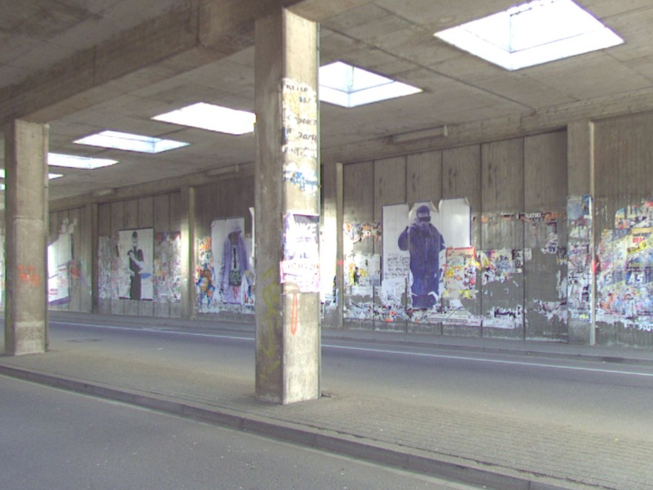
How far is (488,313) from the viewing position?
1436 cm

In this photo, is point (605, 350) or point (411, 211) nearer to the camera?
point (605, 350)

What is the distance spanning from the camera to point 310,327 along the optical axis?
6.89 m

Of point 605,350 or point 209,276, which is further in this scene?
point 209,276

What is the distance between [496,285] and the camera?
1424cm

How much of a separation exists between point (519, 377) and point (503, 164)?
633cm

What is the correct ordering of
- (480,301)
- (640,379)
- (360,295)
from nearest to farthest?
(640,379) → (480,301) → (360,295)

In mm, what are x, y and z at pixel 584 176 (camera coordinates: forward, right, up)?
(12616, 5227, 1354)

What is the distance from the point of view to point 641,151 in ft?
39.5

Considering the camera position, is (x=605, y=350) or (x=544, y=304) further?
(x=544, y=304)

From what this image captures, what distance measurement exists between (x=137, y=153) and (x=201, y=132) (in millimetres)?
3446

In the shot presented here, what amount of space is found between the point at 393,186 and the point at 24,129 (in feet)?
27.8

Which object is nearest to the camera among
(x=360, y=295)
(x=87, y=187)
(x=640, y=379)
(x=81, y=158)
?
(x=640, y=379)

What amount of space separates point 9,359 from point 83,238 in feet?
59.3

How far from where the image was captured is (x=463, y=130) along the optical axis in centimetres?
1471

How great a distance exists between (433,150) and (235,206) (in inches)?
310

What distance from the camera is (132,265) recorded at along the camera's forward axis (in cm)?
2561

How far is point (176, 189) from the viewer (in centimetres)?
2308

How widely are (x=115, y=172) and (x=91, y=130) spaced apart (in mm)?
6303

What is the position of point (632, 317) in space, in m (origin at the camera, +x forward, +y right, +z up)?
(12.03, 6.00, -1.38)

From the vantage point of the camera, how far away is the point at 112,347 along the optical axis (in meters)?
14.4

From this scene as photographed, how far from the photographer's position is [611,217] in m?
12.4

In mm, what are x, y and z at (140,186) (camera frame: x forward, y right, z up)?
(24854, -6993, 2139)
